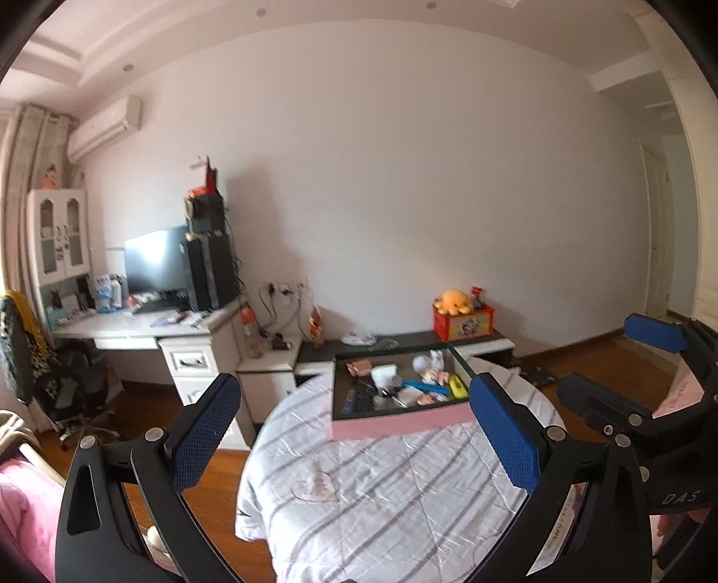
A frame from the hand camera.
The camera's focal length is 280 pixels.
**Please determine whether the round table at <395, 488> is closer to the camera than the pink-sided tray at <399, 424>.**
yep

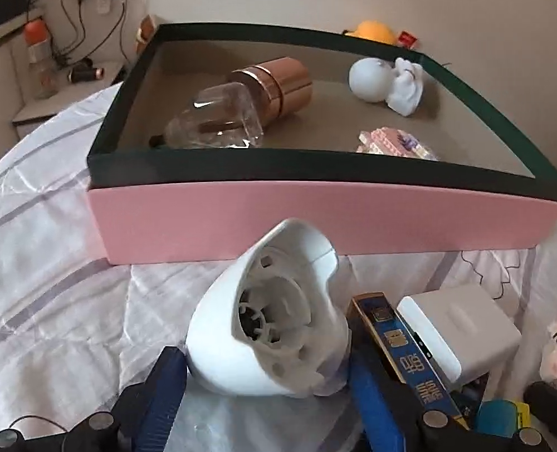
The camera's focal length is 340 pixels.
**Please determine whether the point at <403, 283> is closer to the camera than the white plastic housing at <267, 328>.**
nope

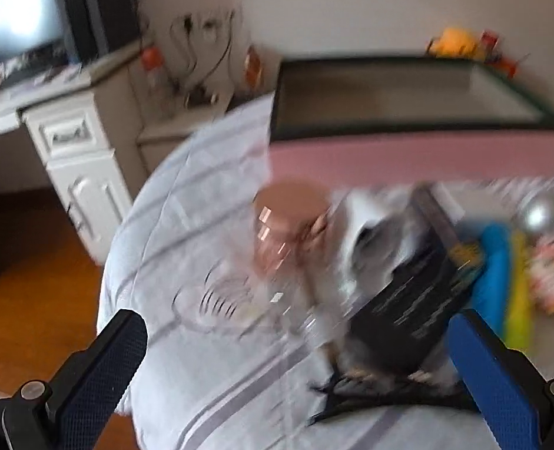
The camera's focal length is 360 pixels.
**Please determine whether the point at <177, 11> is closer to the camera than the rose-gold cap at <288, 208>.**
nope

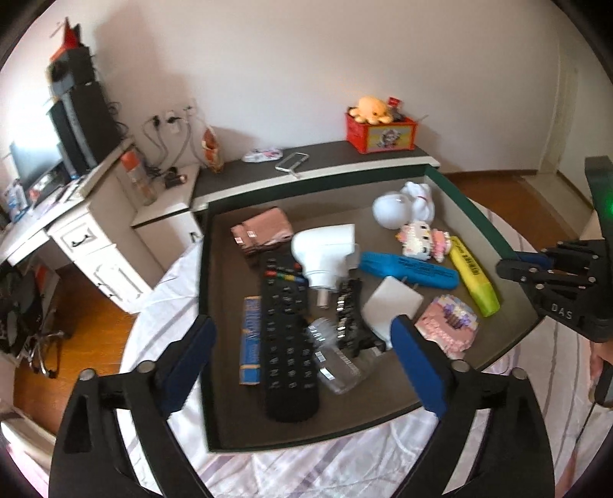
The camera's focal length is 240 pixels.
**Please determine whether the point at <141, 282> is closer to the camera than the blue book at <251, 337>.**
nope

